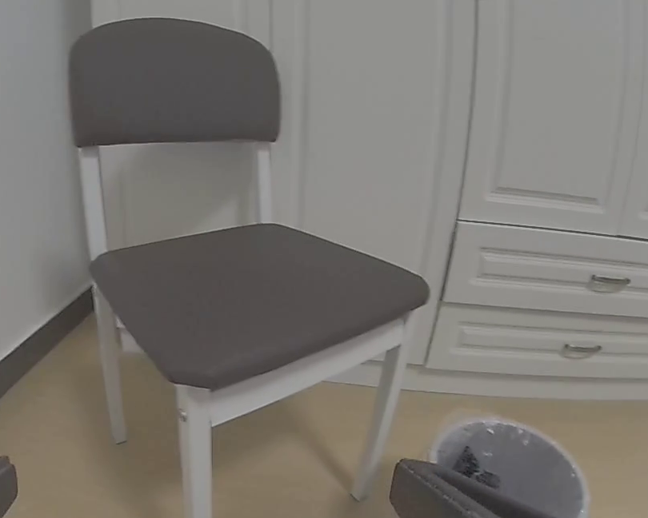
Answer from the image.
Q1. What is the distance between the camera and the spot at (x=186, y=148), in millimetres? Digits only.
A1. 835

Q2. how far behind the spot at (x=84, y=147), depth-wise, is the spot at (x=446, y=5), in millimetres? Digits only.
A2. 205

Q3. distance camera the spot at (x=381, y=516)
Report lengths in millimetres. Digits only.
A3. 689

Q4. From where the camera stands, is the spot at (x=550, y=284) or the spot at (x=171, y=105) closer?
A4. spot at (x=171, y=105)

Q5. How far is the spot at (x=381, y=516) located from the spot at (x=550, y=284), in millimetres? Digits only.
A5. 606

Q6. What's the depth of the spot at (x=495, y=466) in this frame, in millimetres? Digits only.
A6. 608

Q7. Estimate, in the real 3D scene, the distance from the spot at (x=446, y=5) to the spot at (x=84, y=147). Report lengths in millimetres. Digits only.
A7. 709

